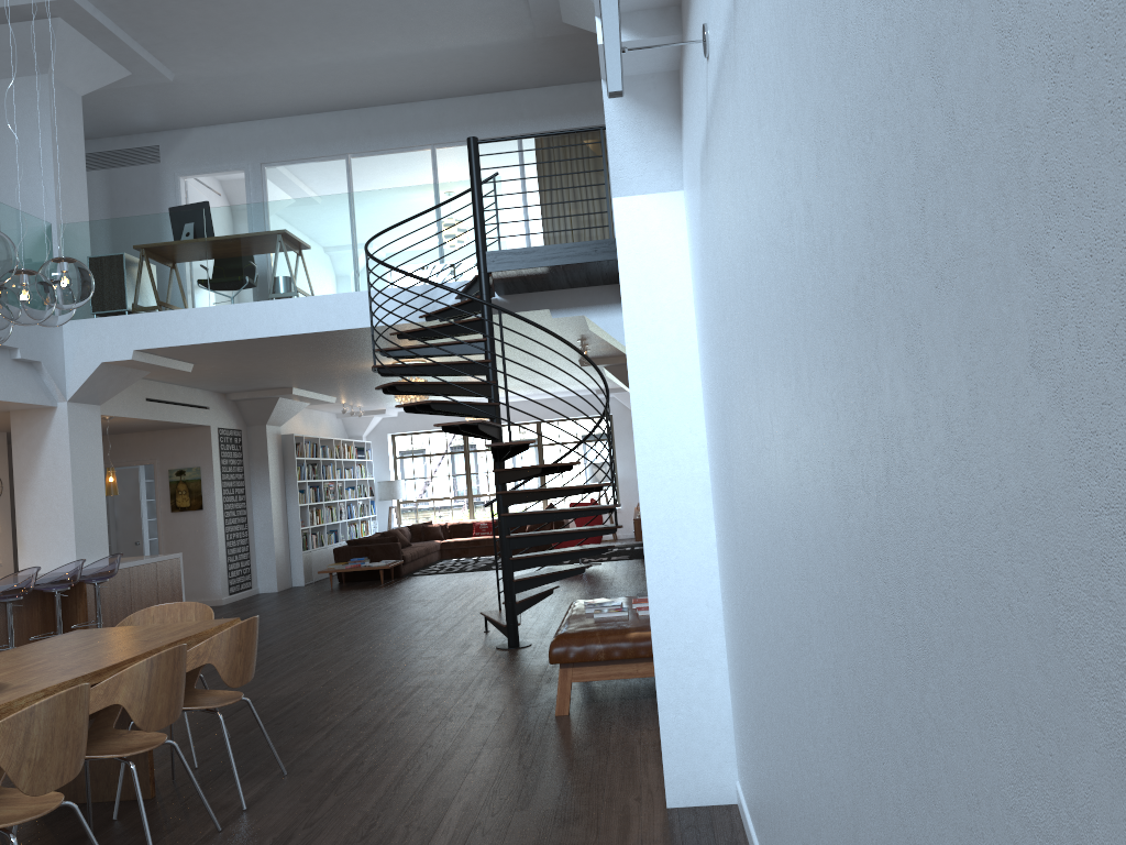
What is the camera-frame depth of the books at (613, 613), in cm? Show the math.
Opposite edges: (592, 613), (628, 611)
Physical span across the view ≈ 23.7 cm
Span in the image = √((628 - 592)² + (613 - 611)²) = 36 px
Focal length ≈ 980 px
Distance from the camera = focal length · physical span / span in the image = 980 · 23.7 / 36 = 645.2 cm
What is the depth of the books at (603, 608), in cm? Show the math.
Opposite edges: (584, 608), (625, 606)
Physical span across the view ≈ 27.5 cm
Span in the image = √((625 - 584)² + (608 - 606)²) = 41 px
Distance from the camera = focal length · physical span / span in the image = 980 · 27.5 / 41 = 657.3 cm
